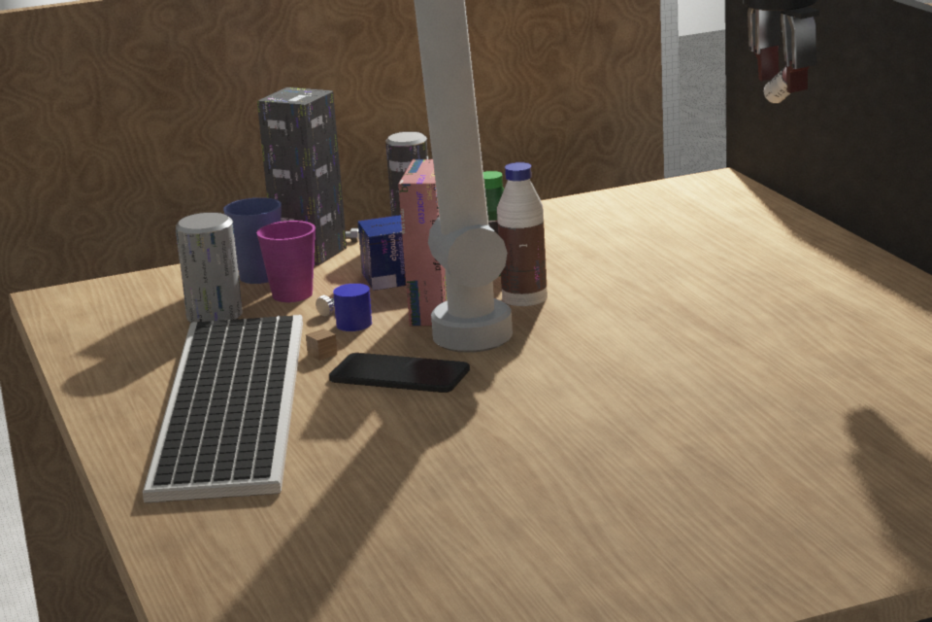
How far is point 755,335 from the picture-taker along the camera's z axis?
2.05 meters

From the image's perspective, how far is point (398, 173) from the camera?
7.828ft

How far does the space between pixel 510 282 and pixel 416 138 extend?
0.998 feet

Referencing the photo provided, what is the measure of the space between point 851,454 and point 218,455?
1.999ft

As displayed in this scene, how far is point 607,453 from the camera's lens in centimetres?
179.9

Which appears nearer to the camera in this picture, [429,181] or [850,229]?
[429,181]

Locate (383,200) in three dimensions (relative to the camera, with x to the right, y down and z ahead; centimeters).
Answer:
(-12.1, -16.3, 274.2)

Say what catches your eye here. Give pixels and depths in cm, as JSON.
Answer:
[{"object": "cup", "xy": [247, 234], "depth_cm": 227.3}, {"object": "cylinder", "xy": [352, 307], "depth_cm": 212.6}]

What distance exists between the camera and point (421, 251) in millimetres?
2103

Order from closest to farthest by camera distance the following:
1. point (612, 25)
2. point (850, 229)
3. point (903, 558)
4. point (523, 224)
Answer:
1. point (903, 558)
2. point (523, 224)
3. point (850, 229)
4. point (612, 25)

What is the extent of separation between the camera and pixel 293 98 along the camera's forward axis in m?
2.31

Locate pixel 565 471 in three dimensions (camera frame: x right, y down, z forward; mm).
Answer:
(95, 153, 1768)

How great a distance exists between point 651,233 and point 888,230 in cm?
30.4

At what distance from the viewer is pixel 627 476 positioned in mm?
1750

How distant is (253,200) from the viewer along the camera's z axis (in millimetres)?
2324

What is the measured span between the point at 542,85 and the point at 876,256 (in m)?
0.69

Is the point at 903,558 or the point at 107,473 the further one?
the point at 107,473

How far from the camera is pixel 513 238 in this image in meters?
2.15
